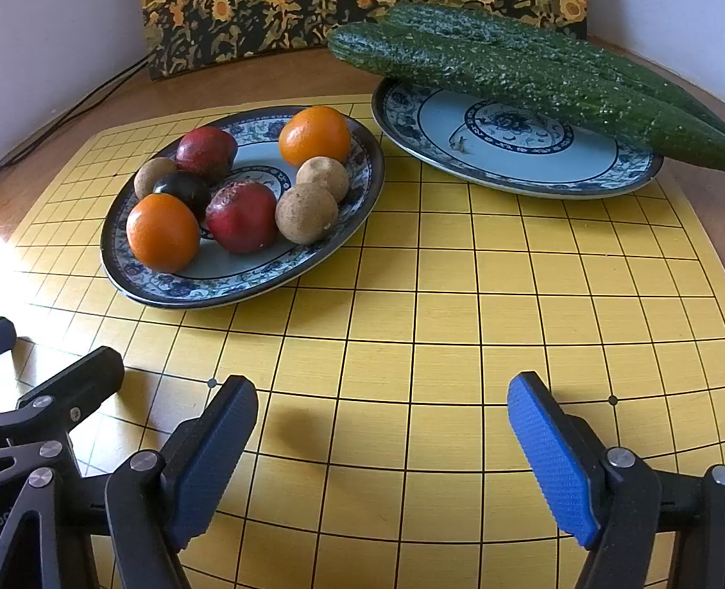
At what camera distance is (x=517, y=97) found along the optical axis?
179mm

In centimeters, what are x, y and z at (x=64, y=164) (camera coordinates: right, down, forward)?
(-28.5, -11.7, 28.0)

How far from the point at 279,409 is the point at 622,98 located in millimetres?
210

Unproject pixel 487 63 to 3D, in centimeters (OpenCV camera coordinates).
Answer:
(6.6, -12.4, 17.8)

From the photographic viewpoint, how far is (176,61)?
354mm

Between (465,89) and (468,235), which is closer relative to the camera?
(468,235)

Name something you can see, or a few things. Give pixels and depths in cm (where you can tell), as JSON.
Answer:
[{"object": "dark plum", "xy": [185, 190], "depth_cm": 16.7}, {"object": "blue patterned plate", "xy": [229, 285]}]

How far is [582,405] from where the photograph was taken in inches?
4.55

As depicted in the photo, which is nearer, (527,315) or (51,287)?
(527,315)

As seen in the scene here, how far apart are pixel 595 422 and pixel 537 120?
185 millimetres

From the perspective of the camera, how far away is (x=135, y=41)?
1.257ft

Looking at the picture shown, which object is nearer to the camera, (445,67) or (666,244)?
(666,244)

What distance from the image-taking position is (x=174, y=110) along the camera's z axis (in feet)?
0.98

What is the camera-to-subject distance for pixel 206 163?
18.3 centimetres

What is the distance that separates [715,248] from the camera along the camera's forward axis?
0.15 metres

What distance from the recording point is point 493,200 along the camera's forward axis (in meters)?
0.18

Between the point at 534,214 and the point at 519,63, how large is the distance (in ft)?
0.28

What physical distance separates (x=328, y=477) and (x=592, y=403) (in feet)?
0.30
